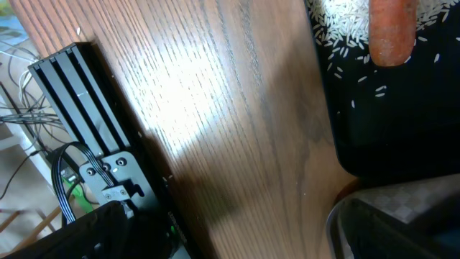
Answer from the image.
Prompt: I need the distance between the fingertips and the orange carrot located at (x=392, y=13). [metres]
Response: 0.168 metres

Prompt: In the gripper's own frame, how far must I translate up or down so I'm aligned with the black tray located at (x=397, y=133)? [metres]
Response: down by 0.022 metres

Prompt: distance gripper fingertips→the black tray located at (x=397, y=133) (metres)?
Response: 0.188 metres

